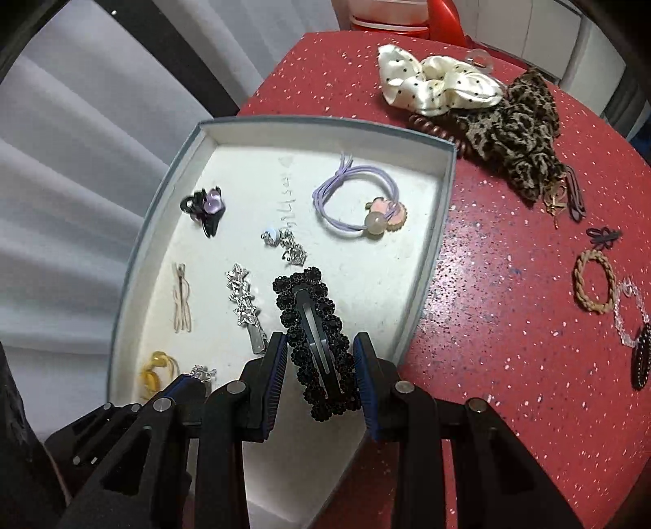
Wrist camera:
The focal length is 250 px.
How wide should I open the fingers to get around the black beaded hair clip @ column 301, row 292, in centimeters? A rough figure will do. Say it as you would aloud.
=> Three centimetres.
Tell me the distance from the viewpoint to the black beaded hair clip @ column 301, row 292. (Unit: centimeters) A rough figure will do. Say it as you would aloud.
=> Thirteen centimetres.
How far is the black beaded hair clip @ column 301, row 292 located from the black rhinestone hair clip @ column 204, row 208, in centimeters? A rough figure will do. Say it as you would aloud.
=> Ten centimetres.
